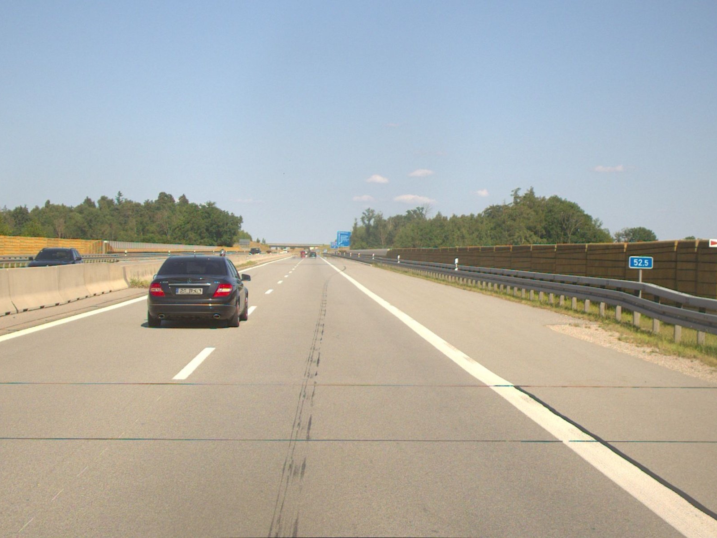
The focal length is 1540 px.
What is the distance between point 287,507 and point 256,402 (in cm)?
603

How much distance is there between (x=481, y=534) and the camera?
817 cm

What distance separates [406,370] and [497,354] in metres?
3.23

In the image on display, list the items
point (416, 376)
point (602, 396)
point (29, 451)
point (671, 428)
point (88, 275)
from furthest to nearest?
point (88, 275)
point (416, 376)
point (602, 396)
point (671, 428)
point (29, 451)

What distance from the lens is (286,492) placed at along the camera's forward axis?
945 centimetres

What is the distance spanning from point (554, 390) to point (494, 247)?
61.5 metres

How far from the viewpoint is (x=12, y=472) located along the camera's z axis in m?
10.2

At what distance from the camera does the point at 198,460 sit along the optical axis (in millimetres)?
10917

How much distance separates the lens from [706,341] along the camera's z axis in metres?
25.9

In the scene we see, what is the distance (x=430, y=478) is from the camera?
33.2 feet

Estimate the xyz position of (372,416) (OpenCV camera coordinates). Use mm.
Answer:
(123, 1323, 13845)

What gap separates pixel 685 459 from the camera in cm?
1122

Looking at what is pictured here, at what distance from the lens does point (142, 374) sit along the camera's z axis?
18005 mm

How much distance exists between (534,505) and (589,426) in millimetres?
4453

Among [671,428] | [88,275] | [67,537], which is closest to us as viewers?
[67,537]

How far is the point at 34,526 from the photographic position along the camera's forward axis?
26.9ft

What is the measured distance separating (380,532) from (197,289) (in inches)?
754

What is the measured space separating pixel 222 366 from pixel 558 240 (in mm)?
38753

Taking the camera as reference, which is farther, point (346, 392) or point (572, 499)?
point (346, 392)

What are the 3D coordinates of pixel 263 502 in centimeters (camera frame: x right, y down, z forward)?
(-57, 138, 918)

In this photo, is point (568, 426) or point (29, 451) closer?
point (29, 451)

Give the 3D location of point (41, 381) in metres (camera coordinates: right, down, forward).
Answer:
(-3.49, 1.23, 16.87)
